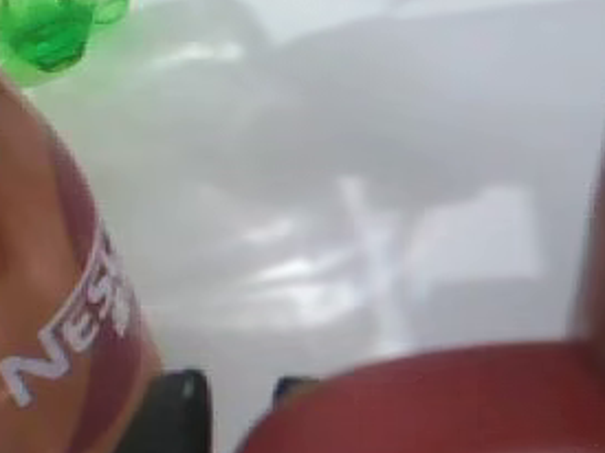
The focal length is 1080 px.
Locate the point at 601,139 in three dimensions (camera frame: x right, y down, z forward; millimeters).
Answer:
(70, -21, 262)

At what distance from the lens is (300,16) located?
31.2cm

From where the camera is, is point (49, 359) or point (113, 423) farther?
point (113, 423)

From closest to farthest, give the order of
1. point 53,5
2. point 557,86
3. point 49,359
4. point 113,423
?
point 49,359
point 113,423
point 557,86
point 53,5

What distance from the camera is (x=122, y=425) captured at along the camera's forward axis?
0.623ft

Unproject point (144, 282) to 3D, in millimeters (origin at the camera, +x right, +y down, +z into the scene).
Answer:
(-37, 13, 253)

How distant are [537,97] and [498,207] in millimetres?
39

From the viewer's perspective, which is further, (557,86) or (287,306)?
(557,86)

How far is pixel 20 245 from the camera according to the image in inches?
6.23

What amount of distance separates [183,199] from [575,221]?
0.305 ft

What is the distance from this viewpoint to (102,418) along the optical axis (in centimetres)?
18.4

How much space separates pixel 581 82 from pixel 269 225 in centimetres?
8.7

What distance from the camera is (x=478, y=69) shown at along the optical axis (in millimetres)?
285

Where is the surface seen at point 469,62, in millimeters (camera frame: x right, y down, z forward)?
(44, -43, 288)

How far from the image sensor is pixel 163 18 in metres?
0.322

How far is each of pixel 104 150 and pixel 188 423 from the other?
19.2 cm

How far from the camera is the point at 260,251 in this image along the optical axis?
25.5cm

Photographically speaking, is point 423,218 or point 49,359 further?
point 423,218

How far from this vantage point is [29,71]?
0.308m

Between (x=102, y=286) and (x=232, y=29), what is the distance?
0.498 feet

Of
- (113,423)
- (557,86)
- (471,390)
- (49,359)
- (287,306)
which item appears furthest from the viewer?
(557,86)

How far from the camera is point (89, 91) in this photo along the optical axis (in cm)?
30.4

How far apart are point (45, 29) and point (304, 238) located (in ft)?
0.355
